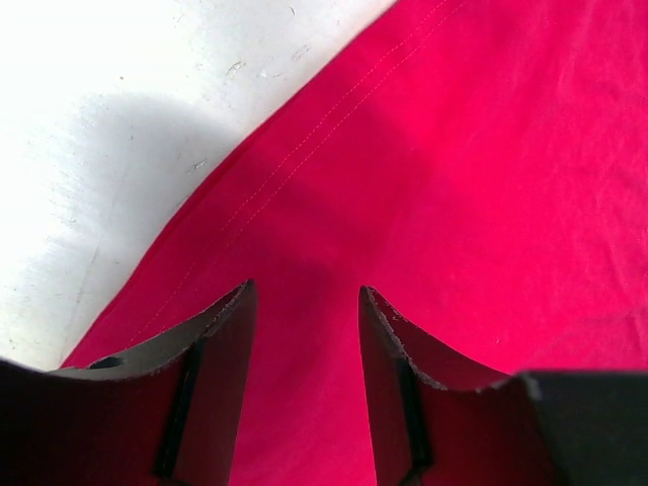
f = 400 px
- larger camera distance the point at x=584, y=165 or the point at x=187, y=434: The point at x=584, y=165.
- nearer the camera, the point at x=147, y=238 or the point at x=33, y=393: The point at x=33, y=393.
- which farther the point at x=269, y=468 vs the point at x=559, y=282: The point at x=559, y=282.
- direct distance the point at x=559, y=282–the point at x=584, y=165: 9 centimeters.
